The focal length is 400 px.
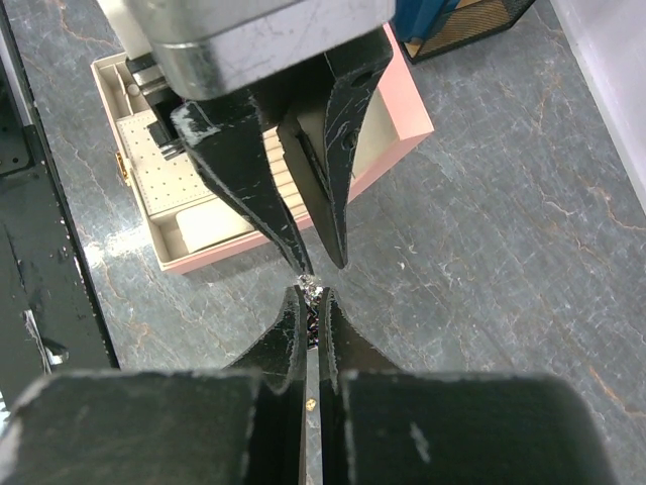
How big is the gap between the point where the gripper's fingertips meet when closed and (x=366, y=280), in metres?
0.34

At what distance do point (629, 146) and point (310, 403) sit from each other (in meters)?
0.65

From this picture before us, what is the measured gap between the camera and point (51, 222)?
1.484ft

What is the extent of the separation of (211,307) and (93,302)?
0.439ft

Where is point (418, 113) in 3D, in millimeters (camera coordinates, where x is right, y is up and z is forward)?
(63, 85, 257)

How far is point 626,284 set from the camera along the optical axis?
1.708 feet

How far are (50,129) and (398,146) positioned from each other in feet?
1.42

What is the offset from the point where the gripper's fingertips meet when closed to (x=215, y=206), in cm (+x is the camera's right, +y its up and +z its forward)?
(-10.6, 5.8, 25.2)

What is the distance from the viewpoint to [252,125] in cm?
11.1

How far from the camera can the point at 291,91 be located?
150mm

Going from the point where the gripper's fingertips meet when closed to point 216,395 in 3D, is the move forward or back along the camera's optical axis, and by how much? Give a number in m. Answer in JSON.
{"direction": "back", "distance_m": 0.115}

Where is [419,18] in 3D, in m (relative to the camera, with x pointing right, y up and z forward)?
(0.113, 0.259, 0.451)

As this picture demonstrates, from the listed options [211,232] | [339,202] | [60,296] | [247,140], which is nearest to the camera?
[247,140]

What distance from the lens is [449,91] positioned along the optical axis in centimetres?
52.9

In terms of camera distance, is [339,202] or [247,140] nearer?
[247,140]

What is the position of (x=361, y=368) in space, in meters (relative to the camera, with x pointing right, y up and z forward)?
(0.008, -0.025, 0.078)

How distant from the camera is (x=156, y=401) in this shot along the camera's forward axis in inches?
1.31

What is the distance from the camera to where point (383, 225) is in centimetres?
49.6

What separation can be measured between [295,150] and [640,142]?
58.2 cm

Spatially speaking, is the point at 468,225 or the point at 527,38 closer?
the point at 468,225

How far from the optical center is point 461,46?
1.758ft

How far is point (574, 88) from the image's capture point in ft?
1.80

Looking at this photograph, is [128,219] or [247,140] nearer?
[247,140]

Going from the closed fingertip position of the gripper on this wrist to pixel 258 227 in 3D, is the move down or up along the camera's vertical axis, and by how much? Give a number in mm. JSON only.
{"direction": "up", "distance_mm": 27}

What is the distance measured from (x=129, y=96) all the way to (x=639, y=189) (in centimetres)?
66.4

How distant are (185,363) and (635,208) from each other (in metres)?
0.62

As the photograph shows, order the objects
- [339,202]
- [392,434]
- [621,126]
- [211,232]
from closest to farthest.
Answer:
1. [392,434]
2. [339,202]
3. [211,232]
4. [621,126]
